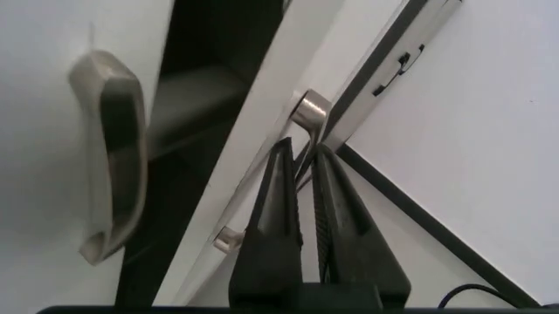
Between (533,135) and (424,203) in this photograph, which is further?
(424,203)

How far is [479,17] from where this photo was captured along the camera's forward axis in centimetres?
86.9

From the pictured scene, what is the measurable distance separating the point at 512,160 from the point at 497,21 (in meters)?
0.46

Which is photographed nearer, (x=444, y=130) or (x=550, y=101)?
(x=550, y=101)

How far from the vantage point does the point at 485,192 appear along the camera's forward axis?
1046mm

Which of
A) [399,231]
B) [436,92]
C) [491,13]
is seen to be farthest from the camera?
[399,231]

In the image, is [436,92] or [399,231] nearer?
[436,92]

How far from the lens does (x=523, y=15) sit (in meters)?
0.82

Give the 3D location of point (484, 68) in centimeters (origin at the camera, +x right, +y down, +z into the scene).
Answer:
(67.8, -30.4, 91.1)

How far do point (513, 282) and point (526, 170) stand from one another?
19.10 inches

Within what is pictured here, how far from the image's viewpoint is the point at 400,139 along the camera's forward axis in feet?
3.73

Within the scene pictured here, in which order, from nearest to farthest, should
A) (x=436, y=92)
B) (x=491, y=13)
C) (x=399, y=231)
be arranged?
(x=491, y=13), (x=436, y=92), (x=399, y=231)

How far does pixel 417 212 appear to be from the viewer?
3.971 feet

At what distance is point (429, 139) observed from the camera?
1080 mm

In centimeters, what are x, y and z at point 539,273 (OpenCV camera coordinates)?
(99.3, 42.1, 105.6)

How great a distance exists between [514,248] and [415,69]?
780 millimetres

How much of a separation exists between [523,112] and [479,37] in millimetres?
278

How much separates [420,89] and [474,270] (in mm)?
782

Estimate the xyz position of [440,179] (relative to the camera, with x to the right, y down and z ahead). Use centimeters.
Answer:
(64.9, 6.9, 111.2)

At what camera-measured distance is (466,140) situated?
1.01 meters

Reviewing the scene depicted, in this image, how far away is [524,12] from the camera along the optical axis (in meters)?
0.82

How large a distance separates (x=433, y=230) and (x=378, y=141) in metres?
0.45

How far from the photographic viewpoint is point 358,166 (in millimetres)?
1273
